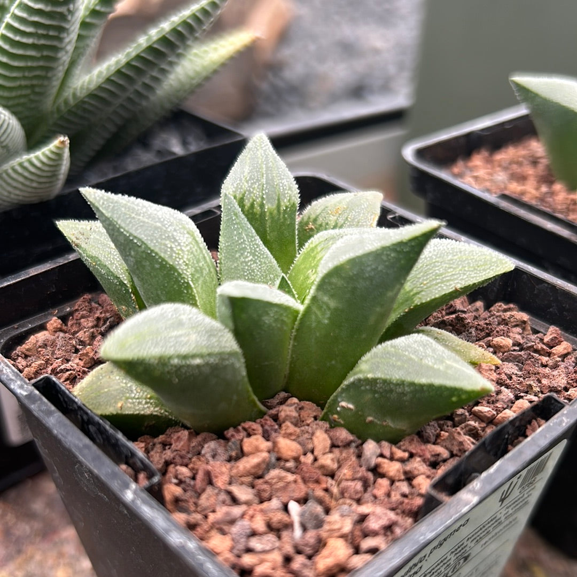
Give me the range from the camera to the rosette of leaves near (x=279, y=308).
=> 13.9 centimeters
